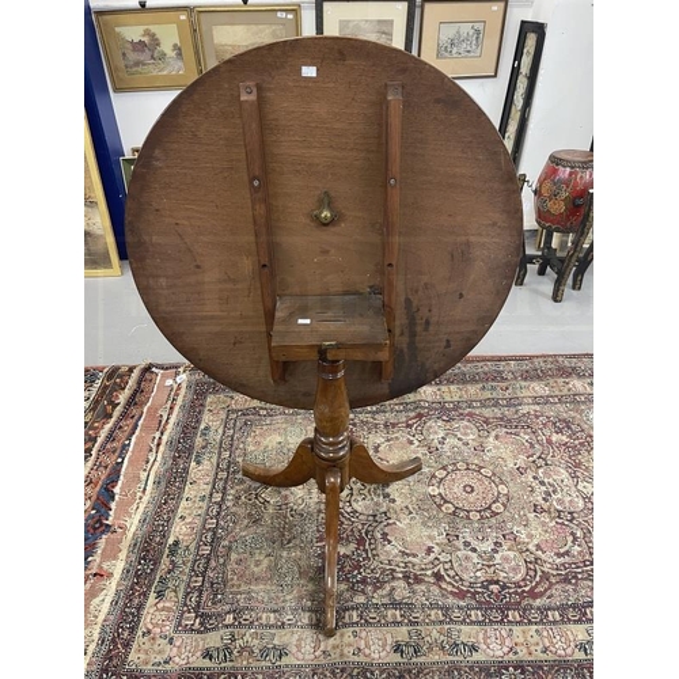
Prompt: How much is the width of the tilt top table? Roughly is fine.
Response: approximately 0.9 meters

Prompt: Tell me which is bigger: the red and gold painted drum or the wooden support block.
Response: the red and gold painted drum

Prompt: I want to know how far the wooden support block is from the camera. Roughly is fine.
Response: approximately 1.8 meters

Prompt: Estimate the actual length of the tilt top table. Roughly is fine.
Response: approximately 1.3 meters

